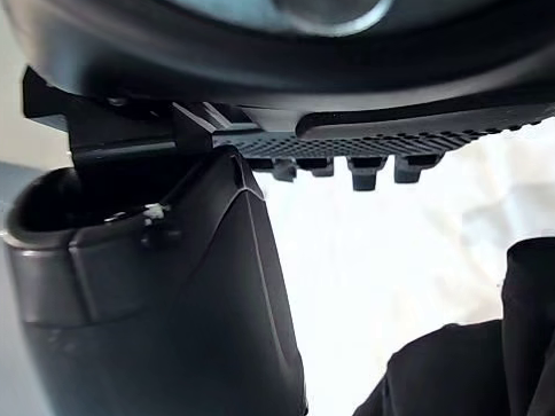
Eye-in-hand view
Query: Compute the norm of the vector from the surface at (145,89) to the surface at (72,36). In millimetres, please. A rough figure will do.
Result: 12 millimeters.
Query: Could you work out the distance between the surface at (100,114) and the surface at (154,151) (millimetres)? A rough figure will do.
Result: 13 millimeters.
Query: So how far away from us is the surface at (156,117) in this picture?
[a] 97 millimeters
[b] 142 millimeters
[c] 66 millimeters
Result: c
